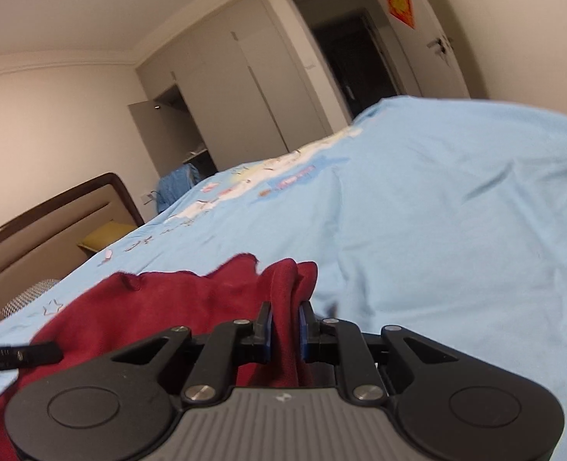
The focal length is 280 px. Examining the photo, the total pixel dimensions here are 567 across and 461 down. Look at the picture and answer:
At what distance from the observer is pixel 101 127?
2190mm

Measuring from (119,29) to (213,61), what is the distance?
1.17m

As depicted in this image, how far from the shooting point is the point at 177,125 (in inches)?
125.58

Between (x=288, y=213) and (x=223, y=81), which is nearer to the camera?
(x=288, y=213)

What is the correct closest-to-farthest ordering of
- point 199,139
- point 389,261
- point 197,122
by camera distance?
1. point 389,261
2. point 197,122
3. point 199,139

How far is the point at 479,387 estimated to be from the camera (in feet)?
0.16

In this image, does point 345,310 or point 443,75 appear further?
point 443,75

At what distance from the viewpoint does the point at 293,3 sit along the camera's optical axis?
7.084 feet

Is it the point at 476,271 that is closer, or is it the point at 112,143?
the point at 476,271

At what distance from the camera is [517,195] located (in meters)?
0.20

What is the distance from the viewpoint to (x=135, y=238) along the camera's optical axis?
1.13 metres

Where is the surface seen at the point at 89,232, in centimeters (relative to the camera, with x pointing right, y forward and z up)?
(-136.6, 167.9, -0.5)

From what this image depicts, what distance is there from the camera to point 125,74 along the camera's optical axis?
2552 millimetres

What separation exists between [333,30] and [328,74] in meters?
1.64

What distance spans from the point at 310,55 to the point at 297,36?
0.803 feet

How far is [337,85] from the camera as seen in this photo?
2.52m

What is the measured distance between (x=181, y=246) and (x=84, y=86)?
265.1cm

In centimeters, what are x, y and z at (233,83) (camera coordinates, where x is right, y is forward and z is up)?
(-50.3, 260.1, 149.8)

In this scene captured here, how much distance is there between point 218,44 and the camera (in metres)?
2.45

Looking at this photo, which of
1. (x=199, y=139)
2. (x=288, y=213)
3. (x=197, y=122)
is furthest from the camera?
(x=199, y=139)

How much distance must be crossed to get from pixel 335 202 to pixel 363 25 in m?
4.23

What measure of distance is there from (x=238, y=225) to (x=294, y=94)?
237.9cm

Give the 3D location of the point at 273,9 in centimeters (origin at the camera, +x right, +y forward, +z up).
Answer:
(-9.8, 221.2, 219.9)
